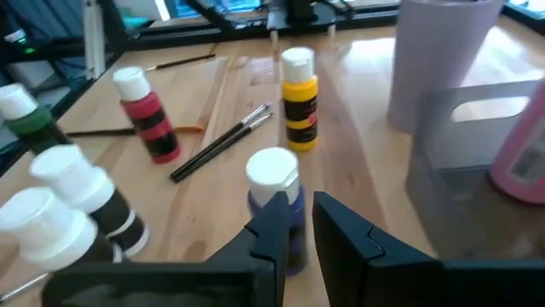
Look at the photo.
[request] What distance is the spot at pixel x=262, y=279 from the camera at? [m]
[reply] 0.039
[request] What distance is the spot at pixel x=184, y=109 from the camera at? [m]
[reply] 0.368
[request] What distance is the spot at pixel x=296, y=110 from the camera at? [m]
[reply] 0.254
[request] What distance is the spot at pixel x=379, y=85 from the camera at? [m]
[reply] 0.364
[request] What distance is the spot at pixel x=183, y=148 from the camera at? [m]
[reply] 0.309
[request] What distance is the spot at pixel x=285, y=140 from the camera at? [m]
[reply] 0.303
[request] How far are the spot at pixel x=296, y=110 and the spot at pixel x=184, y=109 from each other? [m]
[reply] 0.183
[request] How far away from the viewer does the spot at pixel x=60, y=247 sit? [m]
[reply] 0.146
